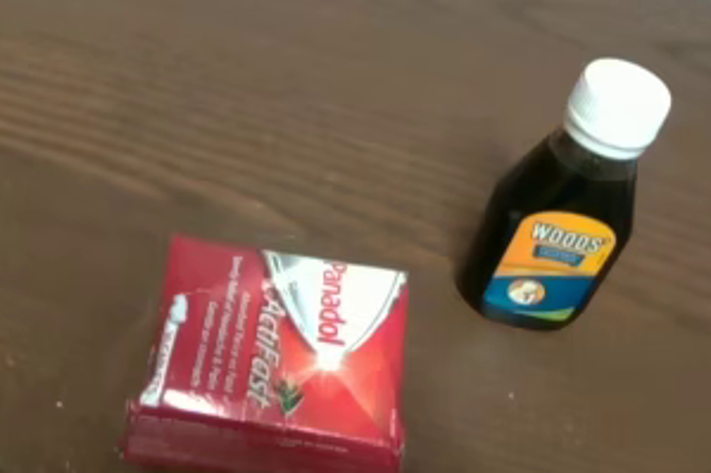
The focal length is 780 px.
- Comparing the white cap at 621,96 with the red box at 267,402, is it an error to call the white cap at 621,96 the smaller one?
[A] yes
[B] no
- B
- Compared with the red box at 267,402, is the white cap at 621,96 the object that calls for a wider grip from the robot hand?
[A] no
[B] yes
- A
